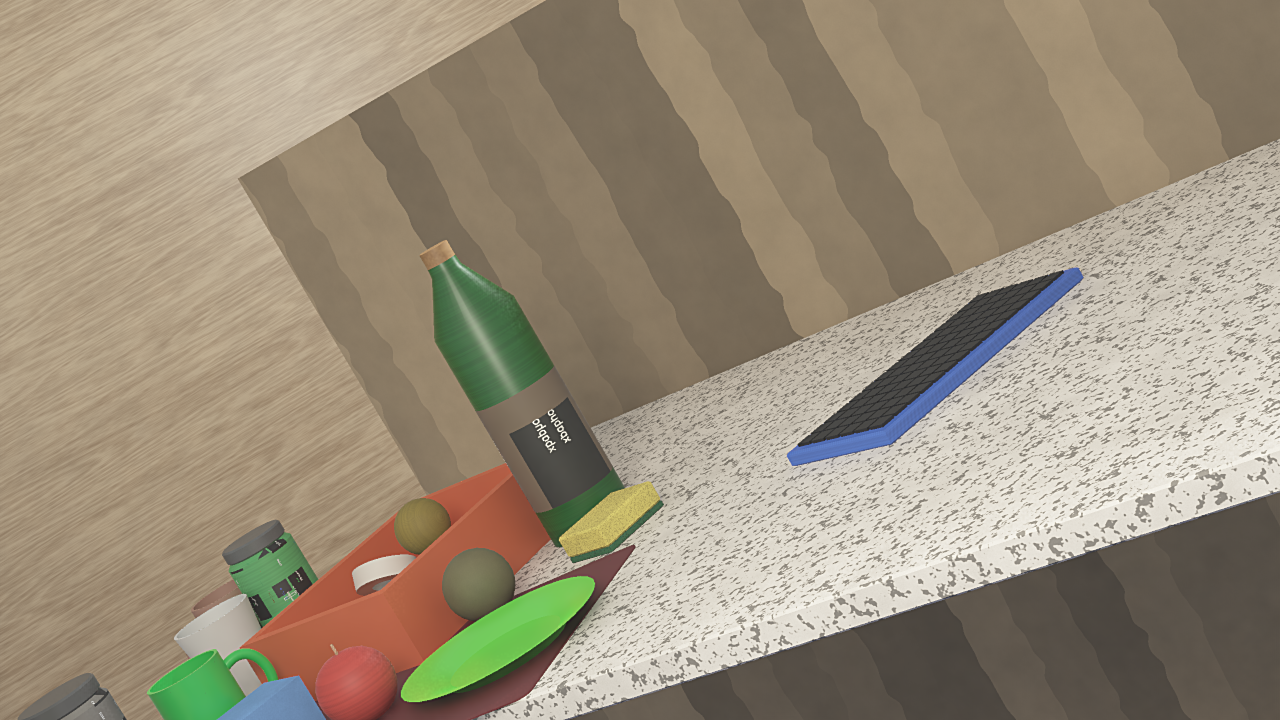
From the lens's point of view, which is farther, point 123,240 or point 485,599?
point 123,240

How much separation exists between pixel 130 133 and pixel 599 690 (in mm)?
2853

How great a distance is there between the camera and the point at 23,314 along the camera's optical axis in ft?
13.596

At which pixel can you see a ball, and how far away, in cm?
(420, 524), 209.2 cm

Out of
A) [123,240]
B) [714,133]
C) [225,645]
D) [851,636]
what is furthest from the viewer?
[123,240]

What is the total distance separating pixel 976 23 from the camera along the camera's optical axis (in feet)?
7.006

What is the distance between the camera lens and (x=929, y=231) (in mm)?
2250

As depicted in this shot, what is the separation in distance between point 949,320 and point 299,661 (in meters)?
0.688

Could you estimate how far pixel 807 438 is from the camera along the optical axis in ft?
6.132

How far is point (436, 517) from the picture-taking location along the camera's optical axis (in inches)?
82.64

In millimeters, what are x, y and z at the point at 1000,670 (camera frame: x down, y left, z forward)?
(355, -412, 2432)

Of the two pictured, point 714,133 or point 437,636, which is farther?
point 714,133

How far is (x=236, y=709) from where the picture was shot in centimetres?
189.9

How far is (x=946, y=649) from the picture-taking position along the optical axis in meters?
2.452

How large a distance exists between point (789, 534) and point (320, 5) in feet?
9.452

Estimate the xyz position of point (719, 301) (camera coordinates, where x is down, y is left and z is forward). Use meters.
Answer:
(-0.066, -0.089, 2.397)

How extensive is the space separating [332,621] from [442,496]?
11.61 inches

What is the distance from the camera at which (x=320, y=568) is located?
4325mm
